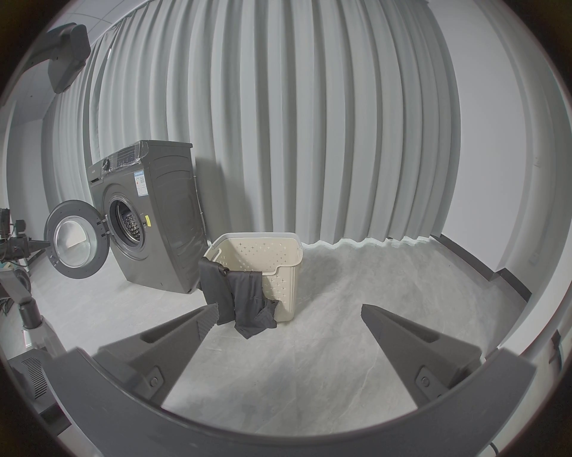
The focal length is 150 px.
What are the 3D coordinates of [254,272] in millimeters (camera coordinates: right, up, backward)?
(-108, -152, -517)

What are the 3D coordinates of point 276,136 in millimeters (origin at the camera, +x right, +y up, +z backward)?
(-64, 612, -942)

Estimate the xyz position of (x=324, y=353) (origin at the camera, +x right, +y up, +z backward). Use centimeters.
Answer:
(15.5, -50.4, -50.3)

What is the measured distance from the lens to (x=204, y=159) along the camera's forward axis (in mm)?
992

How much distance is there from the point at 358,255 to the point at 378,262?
164 millimetres

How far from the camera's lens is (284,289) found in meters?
0.56

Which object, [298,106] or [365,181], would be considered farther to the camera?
[365,181]

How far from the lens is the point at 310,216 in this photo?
116.7 centimetres

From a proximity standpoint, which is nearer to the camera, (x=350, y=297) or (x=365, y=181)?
(x=350, y=297)

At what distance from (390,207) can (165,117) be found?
77.46 inches

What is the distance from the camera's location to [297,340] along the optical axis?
0.57m

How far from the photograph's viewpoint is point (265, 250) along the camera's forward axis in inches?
30.06

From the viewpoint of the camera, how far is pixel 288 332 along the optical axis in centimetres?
60.4

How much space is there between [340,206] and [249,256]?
0.76 m

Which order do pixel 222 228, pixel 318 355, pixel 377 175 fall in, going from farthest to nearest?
pixel 222 228, pixel 377 175, pixel 318 355

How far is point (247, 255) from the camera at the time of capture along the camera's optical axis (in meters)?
0.78

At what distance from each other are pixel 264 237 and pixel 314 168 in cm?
61.7

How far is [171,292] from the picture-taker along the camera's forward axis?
77.6 cm

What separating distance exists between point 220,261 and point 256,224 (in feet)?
1.88

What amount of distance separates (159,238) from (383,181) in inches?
59.22

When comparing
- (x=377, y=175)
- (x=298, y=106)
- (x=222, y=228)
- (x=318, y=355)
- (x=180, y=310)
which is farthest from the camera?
(x=222, y=228)

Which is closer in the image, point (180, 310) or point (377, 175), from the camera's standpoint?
point (180, 310)

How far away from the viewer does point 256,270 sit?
81.2 centimetres
